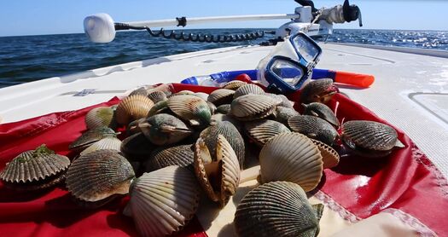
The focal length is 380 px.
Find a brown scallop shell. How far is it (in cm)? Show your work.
Pixel: (99, 176)
Edges: (66, 182), (132, 169)
Size in pixels = √((132 − 66)² + (182 − 169)²) = 67 px
Actual size ≈ 6.9 cm
Distance = focal length × actual size / size in pixels = 380 × 6.9 / 67 = 39.1 cm
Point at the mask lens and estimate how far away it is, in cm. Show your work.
Pixel: (288, 72)
Edges: (272, 64), (301, 78)
Size in pixels = √((301 − 272)² + (78 − 64)²) = 32 px
Actual size ≈ 5.8 cm
Distance = focal length × actual size / size in pixels = 380 × 5.8 / 32 = 68.9 cm
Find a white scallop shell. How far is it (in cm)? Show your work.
Pixel: (291, 160)
Edges: (260, 152), (322, 170)
Size in pixels = √((322 − 260)² + (170 − 152)²) = 65 px
Actual size ≈ 6.5 cm
Distance = focal length × actual size / size in pixels = 380 × 6.5 / 65 = 38.0 cm
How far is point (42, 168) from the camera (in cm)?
40.4
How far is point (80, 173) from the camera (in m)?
0.385
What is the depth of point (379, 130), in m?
0.452
